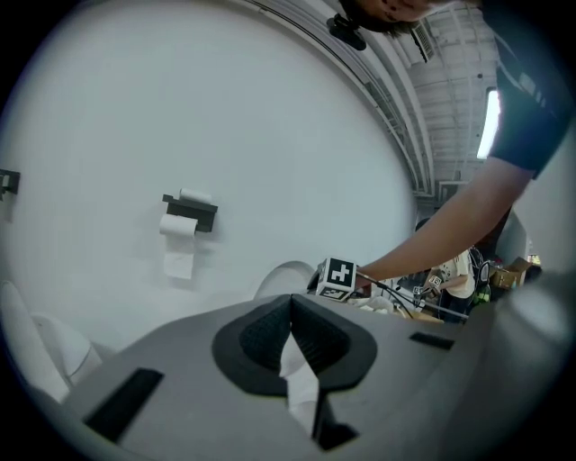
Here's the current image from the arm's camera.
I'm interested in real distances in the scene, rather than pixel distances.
For the log: distance between point column 178, row 239 and point column 215, row 284? No need to be exact. Reply in plain English.
Close to 0.23 metres.
How much further from the camera does point column 367, row 144 appear to be than point column 215, row 284? No need to be exact. Reply in plain English.
Looks like 0.52 metres.
So is point column 319, row 157 further from the camera than 1 metre, would you say? True or false?
False
Measured from the camera, is point column 391, row 283 farther than point column 252, row 127? True or false?
True
From the camera, how far is point column 178, row 239? No need to be exact. Reply in plain English.
It's roughly 0.36 metres from the lens.
Find the distance between point column 235, row 137 and the camera. No need to be exact. Reply in plain English.
That's 0.45 metres.
What is the true 3D distance from point column 391, row 283 to point column 235, row 137? No need to be exact. Reply in plain English.
They're about 1.73 metres apart.
